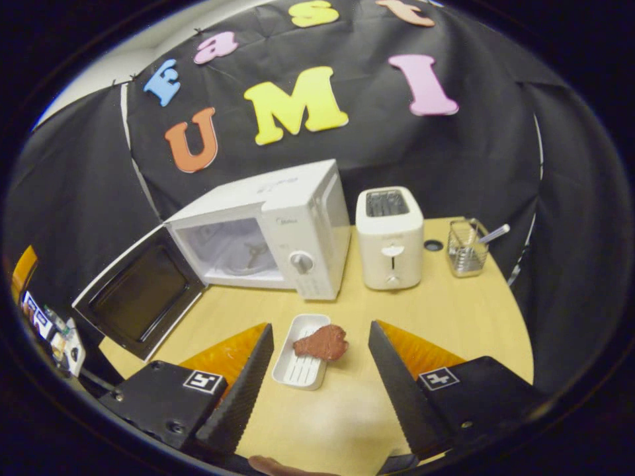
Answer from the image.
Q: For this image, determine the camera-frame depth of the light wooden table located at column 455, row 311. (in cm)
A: 31.6 cm
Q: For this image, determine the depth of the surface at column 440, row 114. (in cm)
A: 45.4 cm
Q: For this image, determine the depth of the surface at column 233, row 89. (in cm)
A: 58.0 cm
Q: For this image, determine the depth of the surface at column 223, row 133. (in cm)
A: 68.3 cm
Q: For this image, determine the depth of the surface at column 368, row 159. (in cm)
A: 62.1 cm
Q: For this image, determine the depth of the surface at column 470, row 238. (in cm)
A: 37.5 cm
